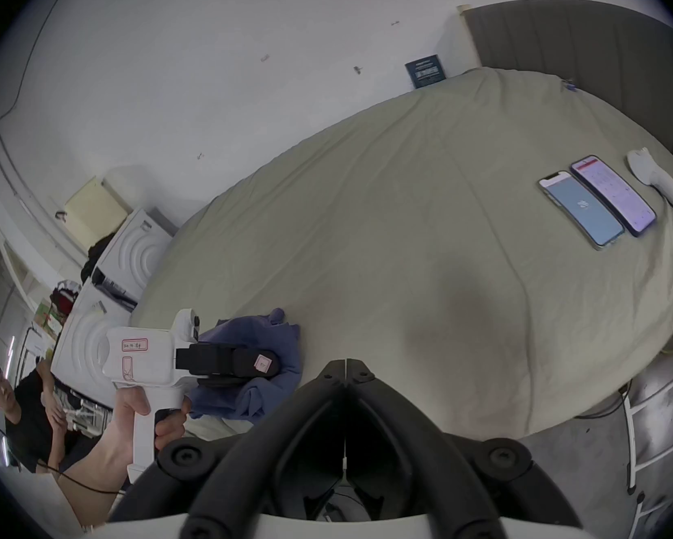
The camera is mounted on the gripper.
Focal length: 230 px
Which of these is closer to the viewer: the point at [339, 78] or the point at [489, 85]? The point at [489, 85].
Work out whether the point at [391, 184] or the point at [420, 394] is the more distant one. The point at [391, 184].
Please identify which of the point at [163, 220] and the point at [406, 241] is nearest the camera. The point at [406, 241].
Give me the depth of the point at [198, 252]. Roughly 0.766 m.
